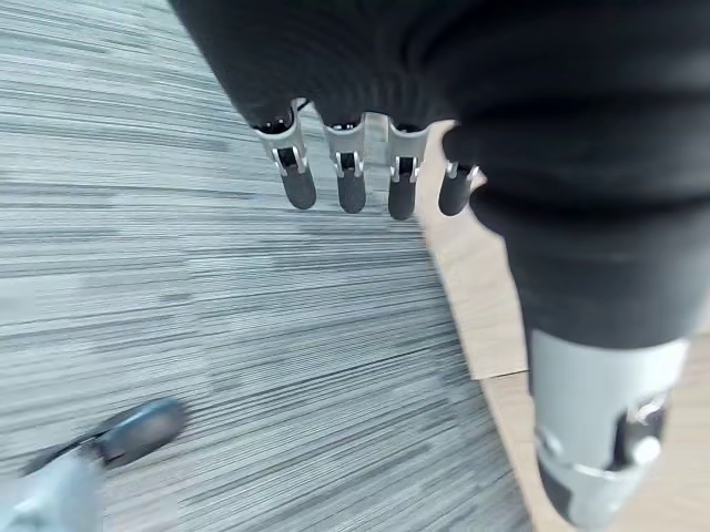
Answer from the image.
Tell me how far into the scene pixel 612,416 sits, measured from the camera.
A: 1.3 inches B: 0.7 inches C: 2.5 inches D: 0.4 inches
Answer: C
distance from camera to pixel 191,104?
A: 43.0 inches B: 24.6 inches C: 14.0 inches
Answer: B
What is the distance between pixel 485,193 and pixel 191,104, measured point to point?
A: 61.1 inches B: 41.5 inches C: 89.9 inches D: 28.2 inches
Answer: D
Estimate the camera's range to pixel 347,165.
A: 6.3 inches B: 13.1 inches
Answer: A
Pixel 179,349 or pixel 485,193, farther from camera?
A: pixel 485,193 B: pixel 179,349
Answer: B
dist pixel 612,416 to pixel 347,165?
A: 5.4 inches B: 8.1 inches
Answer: A
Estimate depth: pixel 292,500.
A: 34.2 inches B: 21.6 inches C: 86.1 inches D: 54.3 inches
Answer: B
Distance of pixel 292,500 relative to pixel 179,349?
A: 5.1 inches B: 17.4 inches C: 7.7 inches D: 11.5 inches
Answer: D
